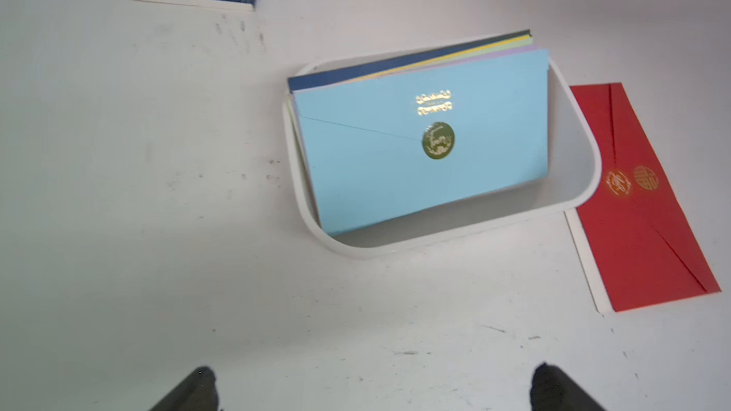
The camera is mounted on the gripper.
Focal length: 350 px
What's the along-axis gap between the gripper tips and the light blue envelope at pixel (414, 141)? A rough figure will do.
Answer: About 0.20 m along the axis.
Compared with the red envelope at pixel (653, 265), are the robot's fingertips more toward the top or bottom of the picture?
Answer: The robot's fingertips are closer to the bottom edge than the red envelope at pixel (653, 265).
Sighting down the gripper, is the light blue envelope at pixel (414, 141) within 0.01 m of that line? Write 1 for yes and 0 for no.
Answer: 0
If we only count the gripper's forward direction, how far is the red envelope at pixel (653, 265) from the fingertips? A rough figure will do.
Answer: Estimated 0.19 m.
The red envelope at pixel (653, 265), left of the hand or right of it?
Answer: Easy: right.
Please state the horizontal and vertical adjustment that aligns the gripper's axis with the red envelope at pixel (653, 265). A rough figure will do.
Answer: Move 0.25 m right and 0.12 m down.
